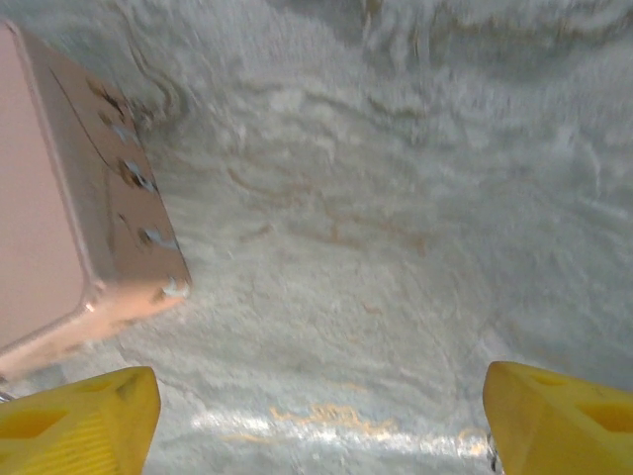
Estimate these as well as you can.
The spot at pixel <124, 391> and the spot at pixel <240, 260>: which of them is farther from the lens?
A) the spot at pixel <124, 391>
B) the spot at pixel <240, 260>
B
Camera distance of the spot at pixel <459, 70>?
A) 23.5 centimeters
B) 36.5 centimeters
A
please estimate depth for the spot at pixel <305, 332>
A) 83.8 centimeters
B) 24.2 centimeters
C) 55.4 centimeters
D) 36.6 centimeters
B
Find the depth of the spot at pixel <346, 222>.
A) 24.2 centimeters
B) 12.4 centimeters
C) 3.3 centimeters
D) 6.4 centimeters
A
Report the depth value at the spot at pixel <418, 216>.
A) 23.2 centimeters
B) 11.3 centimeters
A
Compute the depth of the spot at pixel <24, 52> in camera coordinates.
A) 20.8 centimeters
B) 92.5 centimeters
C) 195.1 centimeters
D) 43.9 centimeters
A
